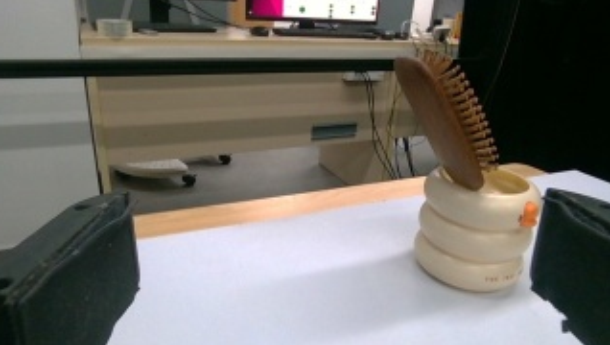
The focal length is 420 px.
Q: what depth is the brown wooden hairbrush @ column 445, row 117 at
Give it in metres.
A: 0.325 m
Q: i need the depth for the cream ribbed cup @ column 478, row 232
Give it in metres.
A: 0.367 m
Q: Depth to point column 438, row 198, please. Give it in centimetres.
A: 37.9 cm
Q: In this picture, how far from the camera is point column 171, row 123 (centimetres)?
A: 143.7 cm
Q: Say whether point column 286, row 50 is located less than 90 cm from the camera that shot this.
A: no
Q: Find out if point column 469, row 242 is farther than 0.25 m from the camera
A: yes
